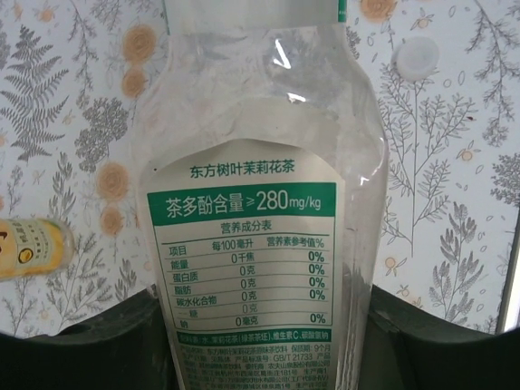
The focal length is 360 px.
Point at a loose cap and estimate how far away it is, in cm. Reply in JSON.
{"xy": [419, 56], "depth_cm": 29.8}
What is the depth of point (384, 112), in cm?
30.5
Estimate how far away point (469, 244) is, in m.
0.288
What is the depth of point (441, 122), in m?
0.293
